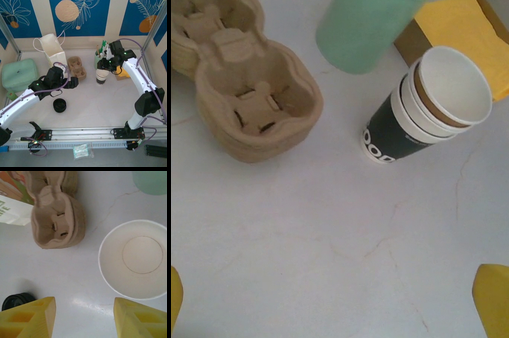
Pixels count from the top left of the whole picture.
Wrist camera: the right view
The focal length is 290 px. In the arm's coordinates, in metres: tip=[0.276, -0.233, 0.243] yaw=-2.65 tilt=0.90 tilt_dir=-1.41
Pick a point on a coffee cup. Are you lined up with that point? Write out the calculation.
Coffee cup: pixel (433, 105)
Going straight down, the gripper lands at: (238, 287)
Error right in the image ≈ 0.140 m
Error up in the image ≈ 0.154 m
Image right, in the arm's axes = (cos(yaw), sin(yaw)) = (cos(-2.65), sin(-2.65)) = (-0.882, -0.472)
Image up, in the arm's axes = (-sin(yaw), cos(yaw)) = (0.472, -0.882)
Move = error right × image right + error up × image up = 0.140 × (-0.882, -0.472) + 0.154 × (0.472, -0.882) = (-0.051, -0.202) m
New position = tip + move = (0.276, -0.233) + (-0.051, -0.202) = (0.225, -0.435) m
Distance to move = √((-0.051)² + (-0.202)²) = 0.208 m
Lined up (within 0.02 m)? 0.208 ≥ 0.02, so no
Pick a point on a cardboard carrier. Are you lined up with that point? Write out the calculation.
Cardboard carrier: pixel (242, 105)
Going straight down, the gripper lands at: (238, 287)
Error right in the image ≈ -0.020 m
Error up in the image ≈ 0.175 m
Image right, in the arm's axes = (cos(yaw), sin(yaw)) = (cos(-2.65), sin(-2.65)) = (-0.882, -0.472)
Image up, in the arm's axes = (-sin(yaw), cos(yaw)) = (0.472, -0.882)
Move = error right × image right + error up × image up = -0.020 × (-0.882, -0.472) + 0.175 × (0.472, -0.882) = (0.100, -0.145) m
New position = tip + move = (0.276, -0.233) + (0.100, -0.145) = (0.376, -0.378) m
Distance to move = √(0.100² + (-0.145)²) = 0.176 m
Lined up (within 0.02 m)? 0.176 ≥ 0.02, so no
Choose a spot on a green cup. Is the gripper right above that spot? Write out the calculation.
Green cup: pixel (366, 27)
Going straight down, the gripper lands at: (238, 287)
Error right in the image ≈ 0.112 m
Error up in the image ≈ 0.298 m
Image right, in the arm's axes = (cos(yaw), sin(yaw)) = (cos(-2.65), sin(-2.65)) = (-0.882, -0.472)
Image up, in the arm's axes = (-sin(yaw), cos(yaw)) = (0.472, -0.882)
Move = error right × image right + error up × image up = 0.112 × (-0.882, -0.472) + 0.298 × (0.472, -0.882) = (0.042, -0.316) m
New position = tip + move = (0.276, -0.233) + (0.042, -0.316) = (0.318, -0.549) m
Distance to move = √(0.042² + (-0.316)²) = 0.319 m
Lined up (within 0.02 m)? 0.319 ≥ 0.02, so no
